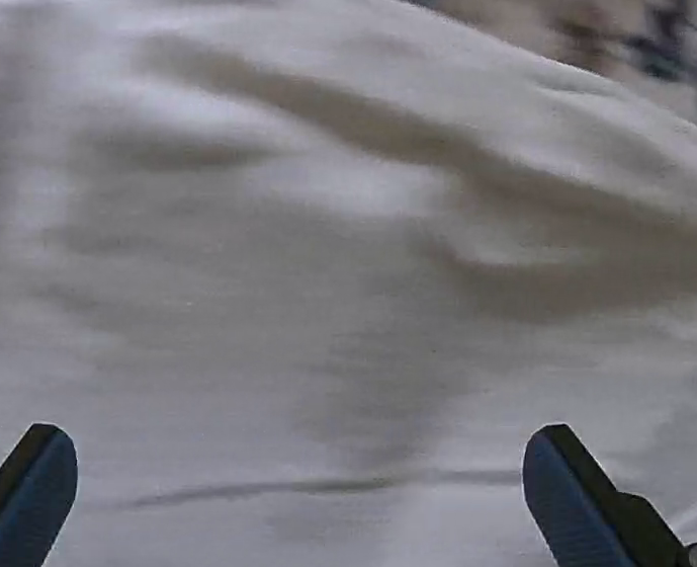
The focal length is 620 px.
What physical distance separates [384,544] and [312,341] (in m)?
0.056

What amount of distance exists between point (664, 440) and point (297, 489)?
105mm

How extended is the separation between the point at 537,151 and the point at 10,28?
0.148 meters

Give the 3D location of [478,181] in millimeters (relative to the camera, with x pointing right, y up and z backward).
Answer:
(33, 25, -155)

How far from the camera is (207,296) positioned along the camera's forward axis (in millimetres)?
147

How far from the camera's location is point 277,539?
0.146 metres

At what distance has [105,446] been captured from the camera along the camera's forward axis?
0.468 feet

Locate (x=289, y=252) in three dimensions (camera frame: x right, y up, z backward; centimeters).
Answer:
(-1.4, 0.7, -15.0)

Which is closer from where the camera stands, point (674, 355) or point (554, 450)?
point (554, 450)

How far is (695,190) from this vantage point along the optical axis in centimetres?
16.1

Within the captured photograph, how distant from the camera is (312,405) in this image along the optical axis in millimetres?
149

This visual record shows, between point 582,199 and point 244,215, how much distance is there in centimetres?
8.9

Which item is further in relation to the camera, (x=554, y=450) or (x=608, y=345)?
(x=608, y=345)

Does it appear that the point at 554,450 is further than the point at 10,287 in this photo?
No

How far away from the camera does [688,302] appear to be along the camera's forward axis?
0.535 ft

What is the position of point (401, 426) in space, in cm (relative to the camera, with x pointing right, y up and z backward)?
(1.3, -3.5, -15.1)

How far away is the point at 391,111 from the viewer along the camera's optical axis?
0.153 meters

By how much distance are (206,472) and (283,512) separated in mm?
21

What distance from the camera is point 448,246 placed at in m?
0.154

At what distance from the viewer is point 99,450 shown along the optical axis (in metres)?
0.142

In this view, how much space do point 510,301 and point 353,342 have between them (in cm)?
4.2
